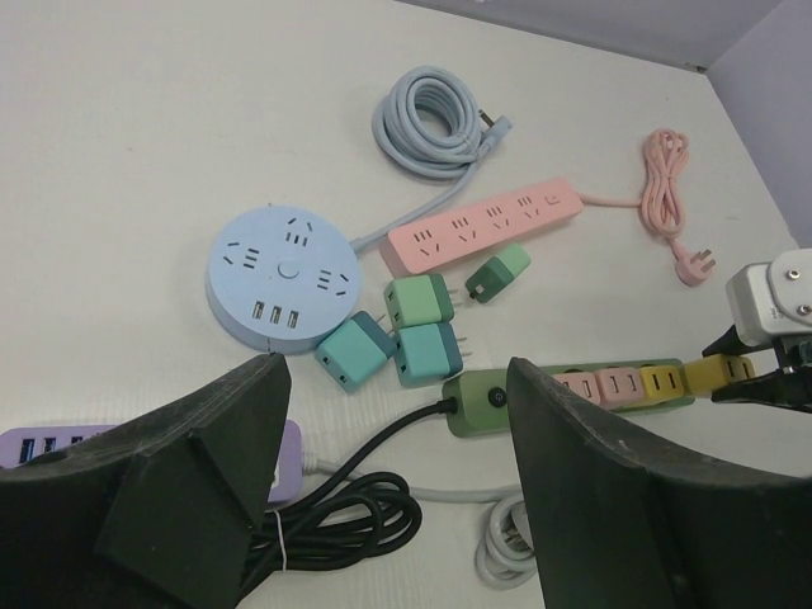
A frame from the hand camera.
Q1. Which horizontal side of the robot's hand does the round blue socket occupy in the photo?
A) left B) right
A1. A)

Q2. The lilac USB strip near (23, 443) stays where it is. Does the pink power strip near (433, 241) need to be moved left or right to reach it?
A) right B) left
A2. B)

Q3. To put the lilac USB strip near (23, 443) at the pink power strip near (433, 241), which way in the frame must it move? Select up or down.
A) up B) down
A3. A)

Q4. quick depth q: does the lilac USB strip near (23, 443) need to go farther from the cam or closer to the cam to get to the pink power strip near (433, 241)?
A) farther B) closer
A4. A)

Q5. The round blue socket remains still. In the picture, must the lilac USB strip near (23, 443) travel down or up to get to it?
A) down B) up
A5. B)

